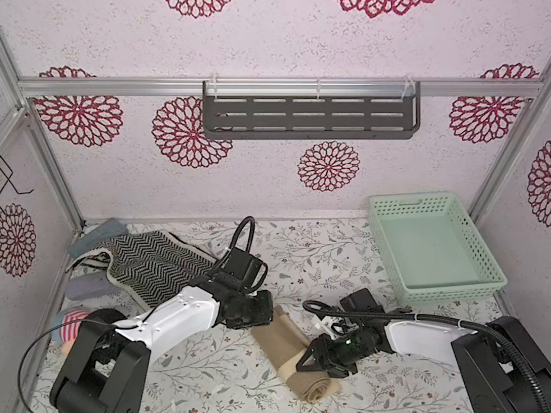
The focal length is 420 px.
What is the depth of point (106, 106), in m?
0.997
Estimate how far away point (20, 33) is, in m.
0.873
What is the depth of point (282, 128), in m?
0.951
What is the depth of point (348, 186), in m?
1.203
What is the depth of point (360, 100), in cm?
96.6
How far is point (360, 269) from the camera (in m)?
1.130
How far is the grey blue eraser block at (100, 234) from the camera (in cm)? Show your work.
Endpoints: (75, 244), (124, 223)
True size ≈ 14.6 cm
Size in pixels = √((124 − 75)² + (244 − 223)²) = 53 px
Distance from the camera = focal length × true size ÷ size in pixels = 420 × 14.6 ÷ 53 = 115.7 cm
